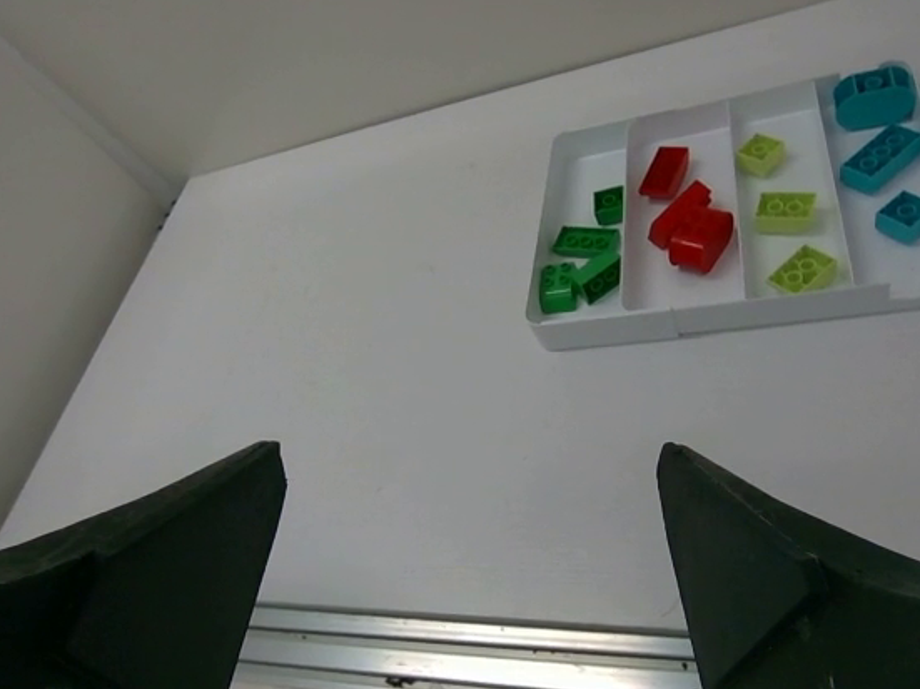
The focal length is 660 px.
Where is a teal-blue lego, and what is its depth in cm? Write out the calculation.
Pixel: (874, 99)
Endpoints: (870, 71), (880, 125)
Size in pixels = √((880 - 870)² + (125 - 71)²) = 55 px
Physical size ≈ 5.0 cm
Depth = focal length · physical size / size in pixels = 660 · 5.0 / 55 = 60.0 cm
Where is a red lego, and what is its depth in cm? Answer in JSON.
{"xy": [667, 170], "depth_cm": 65.2}
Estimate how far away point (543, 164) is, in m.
0.777
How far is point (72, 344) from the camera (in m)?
0.978
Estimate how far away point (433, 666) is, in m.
0.513
